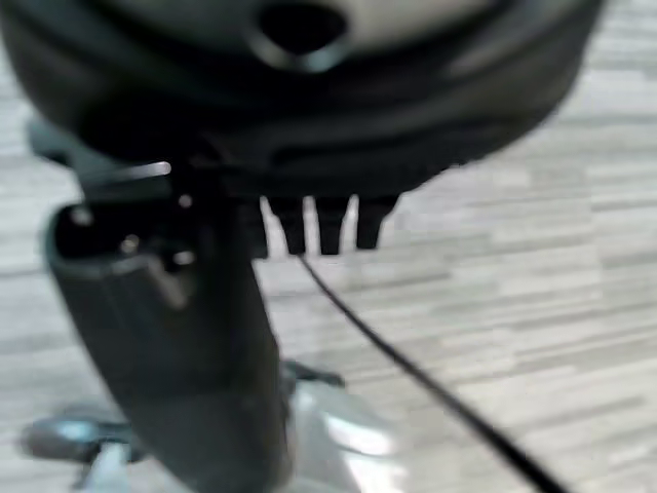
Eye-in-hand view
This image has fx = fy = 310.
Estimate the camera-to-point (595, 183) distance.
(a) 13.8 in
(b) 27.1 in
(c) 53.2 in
b

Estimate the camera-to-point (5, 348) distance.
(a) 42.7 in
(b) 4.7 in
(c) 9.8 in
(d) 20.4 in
d

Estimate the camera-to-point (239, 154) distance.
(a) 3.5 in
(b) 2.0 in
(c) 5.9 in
b

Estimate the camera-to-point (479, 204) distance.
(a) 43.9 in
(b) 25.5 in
b

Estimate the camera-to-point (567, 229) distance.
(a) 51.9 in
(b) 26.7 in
b

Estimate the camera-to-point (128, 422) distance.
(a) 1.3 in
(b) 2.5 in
b

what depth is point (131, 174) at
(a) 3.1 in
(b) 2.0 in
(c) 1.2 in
b

